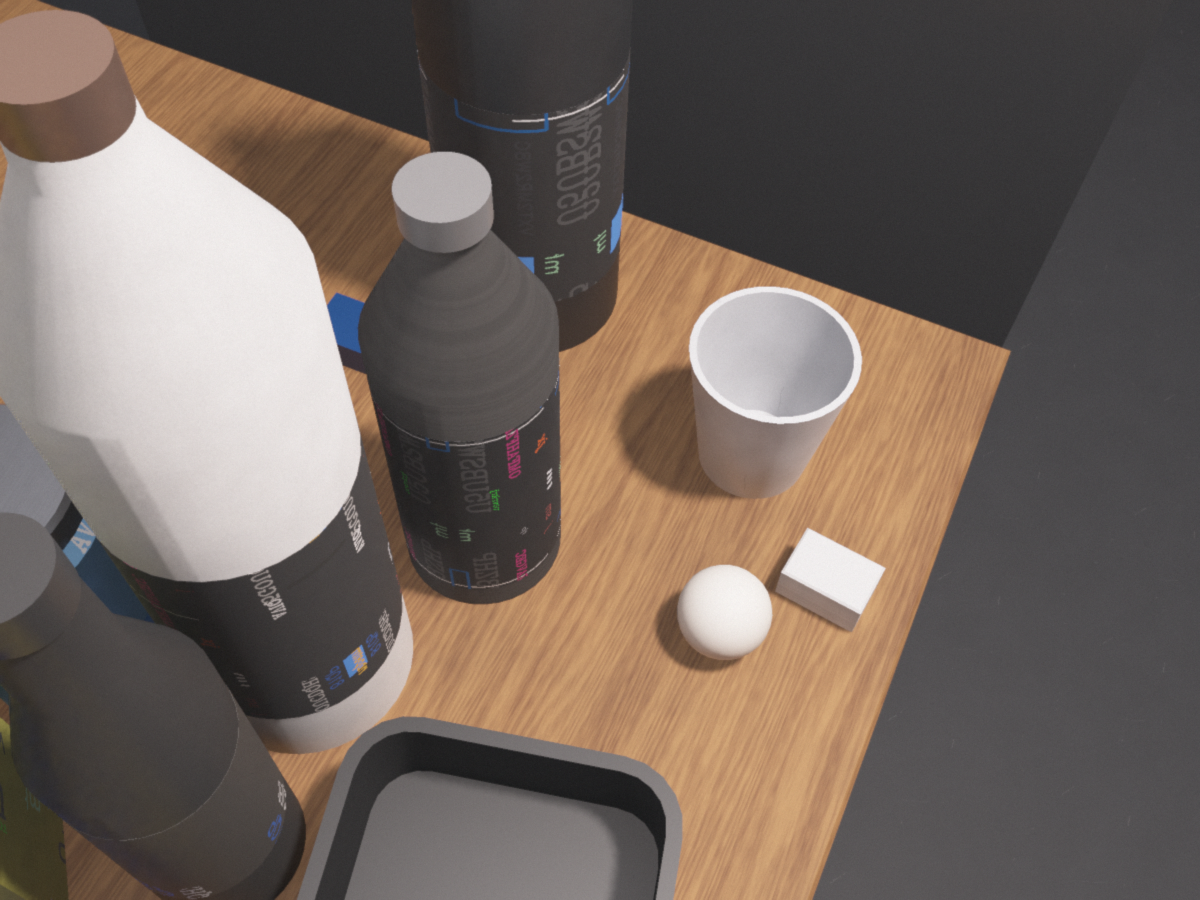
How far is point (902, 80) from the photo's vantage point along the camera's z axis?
29.35 inches

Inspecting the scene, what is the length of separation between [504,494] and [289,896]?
17.4 centimetres

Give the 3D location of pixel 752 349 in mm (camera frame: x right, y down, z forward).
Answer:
(70, -46, 551)

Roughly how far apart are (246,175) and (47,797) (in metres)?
0.417

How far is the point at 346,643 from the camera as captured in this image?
0.428 m

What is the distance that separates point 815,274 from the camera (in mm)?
911

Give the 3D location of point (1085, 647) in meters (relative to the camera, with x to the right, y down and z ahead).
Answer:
(0.544, 0.221, 1.340)

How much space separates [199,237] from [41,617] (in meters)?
0.095

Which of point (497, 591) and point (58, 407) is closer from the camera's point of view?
point (58, 407)

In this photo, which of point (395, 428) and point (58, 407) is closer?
point (58, 407)

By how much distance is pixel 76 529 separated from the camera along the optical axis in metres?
0.390

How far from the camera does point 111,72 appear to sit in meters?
0.251

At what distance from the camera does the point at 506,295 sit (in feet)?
1.278

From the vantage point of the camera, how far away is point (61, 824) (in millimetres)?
467

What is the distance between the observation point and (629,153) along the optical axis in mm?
899

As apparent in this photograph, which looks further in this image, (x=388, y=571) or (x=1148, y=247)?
(x=1148, y=247)

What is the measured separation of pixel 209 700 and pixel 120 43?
20.56 inches
